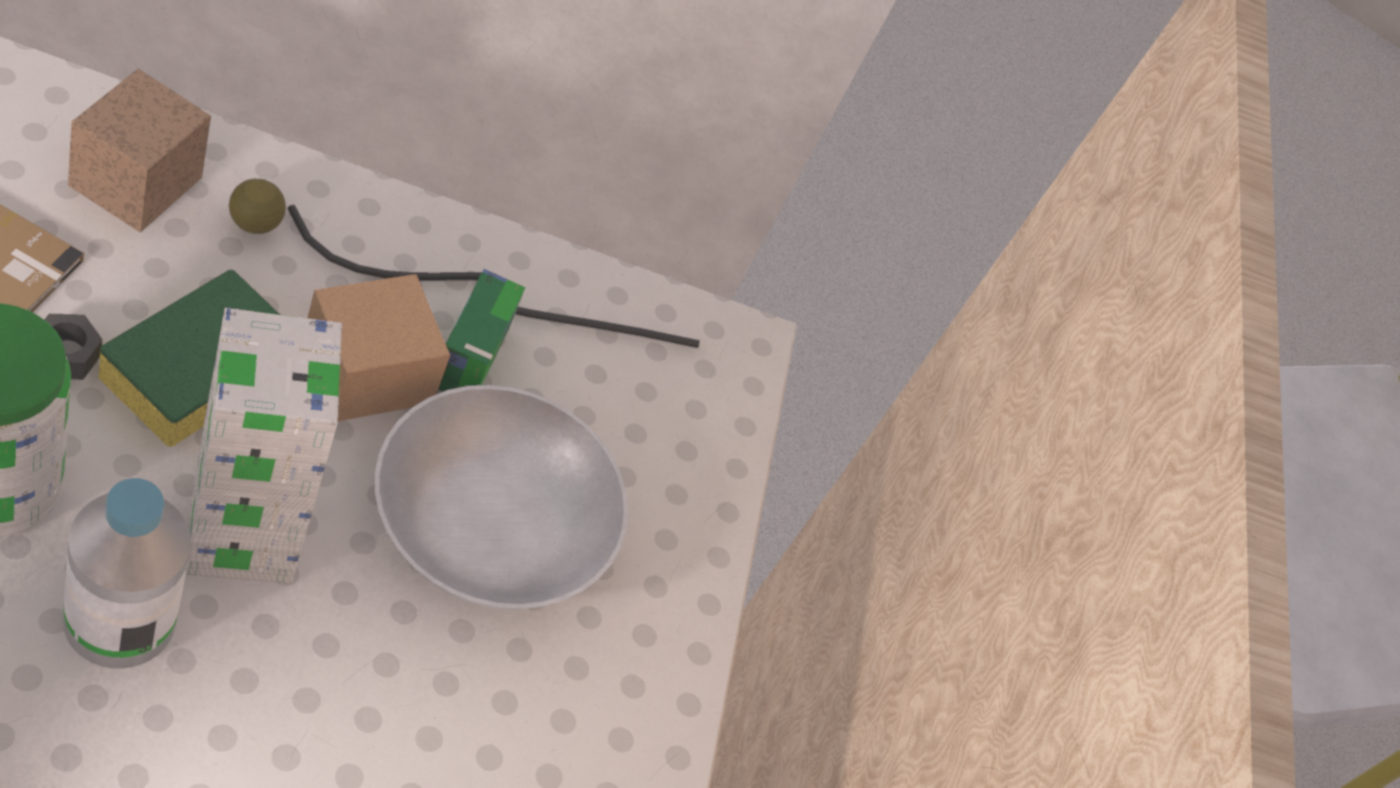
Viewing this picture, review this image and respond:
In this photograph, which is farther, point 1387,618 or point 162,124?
point 1387,618

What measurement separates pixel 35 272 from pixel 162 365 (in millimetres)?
122

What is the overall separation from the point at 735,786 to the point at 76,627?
0.672 m

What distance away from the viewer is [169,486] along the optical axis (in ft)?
3.740

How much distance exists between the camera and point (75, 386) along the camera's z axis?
1.159m

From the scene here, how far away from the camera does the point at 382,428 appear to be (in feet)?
3.989

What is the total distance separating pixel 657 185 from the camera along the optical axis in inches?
68.39

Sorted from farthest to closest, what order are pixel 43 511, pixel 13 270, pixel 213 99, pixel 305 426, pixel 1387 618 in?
pixel 1387 618 → pixel 213 99 → pixel 13 270 → pixel 43 511 → pixel 305 426

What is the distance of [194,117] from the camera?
4.026ft

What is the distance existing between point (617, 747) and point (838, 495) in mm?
457

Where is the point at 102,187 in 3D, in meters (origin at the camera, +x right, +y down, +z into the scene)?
(-0.414, -0.143, 1.227)

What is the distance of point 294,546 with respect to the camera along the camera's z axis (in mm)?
1090

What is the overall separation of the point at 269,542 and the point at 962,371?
0.518m

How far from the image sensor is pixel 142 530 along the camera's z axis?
3.179 ft

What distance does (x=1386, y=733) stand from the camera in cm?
244.7

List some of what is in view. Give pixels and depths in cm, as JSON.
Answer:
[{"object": "box", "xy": [263, 444], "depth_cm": 99.4}, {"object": "sponge", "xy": [175, 357], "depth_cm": 115.3}]

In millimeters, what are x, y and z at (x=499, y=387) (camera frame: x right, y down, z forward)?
(-137, -4, 1210)

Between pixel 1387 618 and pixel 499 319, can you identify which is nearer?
pixel 499 319
